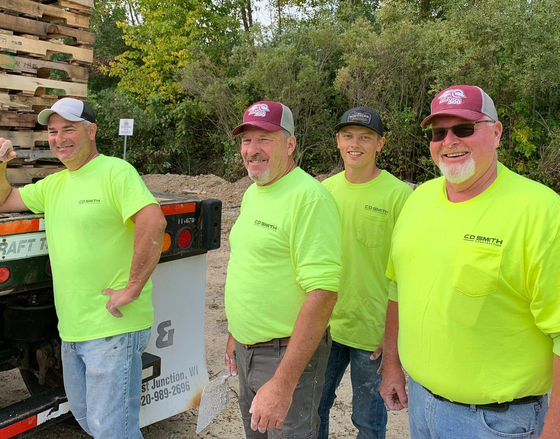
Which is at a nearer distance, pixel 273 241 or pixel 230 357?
pixel 273 241

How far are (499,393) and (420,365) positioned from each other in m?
0.29

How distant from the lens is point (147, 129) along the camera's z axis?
1742 centimetres

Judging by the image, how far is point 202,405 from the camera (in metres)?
2.55

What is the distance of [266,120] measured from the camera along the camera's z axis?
85.8 inches

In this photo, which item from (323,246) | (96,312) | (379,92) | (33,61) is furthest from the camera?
(379,92)

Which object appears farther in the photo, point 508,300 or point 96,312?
point 96,312

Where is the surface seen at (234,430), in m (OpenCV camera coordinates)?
(-0.31, 1.43, 3.38)

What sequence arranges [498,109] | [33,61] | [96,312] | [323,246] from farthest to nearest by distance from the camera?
1. [498,109]
2. [33,61]
3. [96,312]
4. [323,246]

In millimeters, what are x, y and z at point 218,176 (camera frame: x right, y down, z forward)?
(-1969, -1376, 16016)

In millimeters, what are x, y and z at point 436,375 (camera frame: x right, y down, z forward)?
(555, 553, 1772)

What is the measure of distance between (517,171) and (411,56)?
348 centimetres

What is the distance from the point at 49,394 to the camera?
2.61m

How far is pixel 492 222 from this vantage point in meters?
1.67

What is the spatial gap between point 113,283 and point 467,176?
1.65 metres

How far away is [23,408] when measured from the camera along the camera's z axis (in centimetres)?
242

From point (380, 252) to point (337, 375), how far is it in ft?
2.46

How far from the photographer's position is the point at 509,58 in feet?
29.9

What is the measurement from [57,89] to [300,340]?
3294 mm

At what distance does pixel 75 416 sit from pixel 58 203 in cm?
109

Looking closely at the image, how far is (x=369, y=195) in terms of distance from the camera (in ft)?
9.02

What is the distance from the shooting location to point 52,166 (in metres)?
3.86
